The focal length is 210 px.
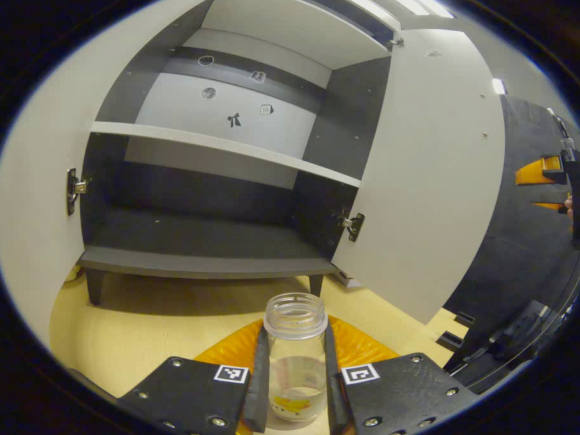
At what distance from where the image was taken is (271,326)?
11.2 centimetres

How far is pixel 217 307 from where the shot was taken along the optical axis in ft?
1.09

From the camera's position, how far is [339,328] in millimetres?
117

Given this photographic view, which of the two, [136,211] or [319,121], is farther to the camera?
[319,121]

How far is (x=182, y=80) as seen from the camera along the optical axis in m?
0.36

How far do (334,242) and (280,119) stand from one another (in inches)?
16.61

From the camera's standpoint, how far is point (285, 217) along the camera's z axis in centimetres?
62.4

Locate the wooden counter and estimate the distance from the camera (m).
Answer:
(141, 328), 0.209 m

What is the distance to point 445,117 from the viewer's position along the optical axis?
234mm

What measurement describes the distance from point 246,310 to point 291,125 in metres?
0.57

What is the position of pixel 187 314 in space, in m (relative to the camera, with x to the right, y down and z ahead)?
(-0.179, 0.193, 0.287)

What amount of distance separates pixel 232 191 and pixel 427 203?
457 mm

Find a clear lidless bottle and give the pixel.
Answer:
(295, 357)

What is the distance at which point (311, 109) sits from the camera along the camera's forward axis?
565mm

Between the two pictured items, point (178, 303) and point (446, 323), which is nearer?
point (178, 303)

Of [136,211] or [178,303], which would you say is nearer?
[178,303]

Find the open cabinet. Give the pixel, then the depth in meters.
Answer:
[205,239], 0.374 meters

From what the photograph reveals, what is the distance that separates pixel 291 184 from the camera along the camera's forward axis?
0.61 metres

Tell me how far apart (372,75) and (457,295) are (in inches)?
43.03

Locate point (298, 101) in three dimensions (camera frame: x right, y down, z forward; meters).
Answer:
(0.026, -0.405, 0.536)
